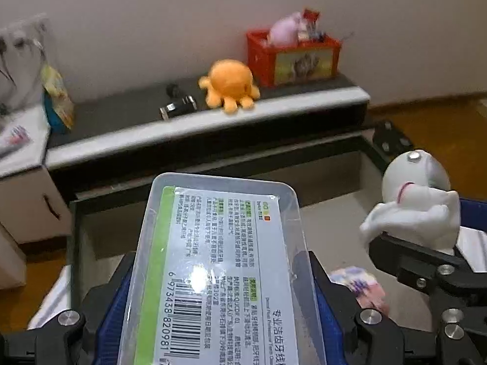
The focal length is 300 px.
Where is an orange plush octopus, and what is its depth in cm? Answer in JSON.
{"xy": [227, 82], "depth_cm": 92.3}
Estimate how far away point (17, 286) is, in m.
0.944
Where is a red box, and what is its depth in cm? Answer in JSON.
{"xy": [309, 60], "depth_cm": 103.0}
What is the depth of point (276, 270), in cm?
9.6
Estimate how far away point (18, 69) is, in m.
0.905
